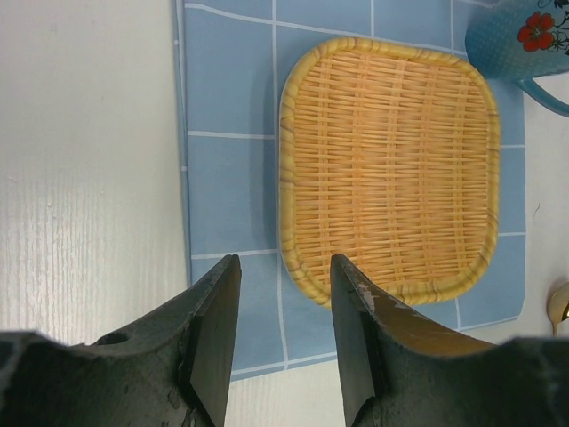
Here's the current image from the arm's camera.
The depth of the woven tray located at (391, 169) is 30.8 centimeters.
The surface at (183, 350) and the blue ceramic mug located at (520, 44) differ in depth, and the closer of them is the surface at (183, 350).
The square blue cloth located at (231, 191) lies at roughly 26.6 centimeters from the camera.
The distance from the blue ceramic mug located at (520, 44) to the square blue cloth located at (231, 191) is 24.0 centimeters.
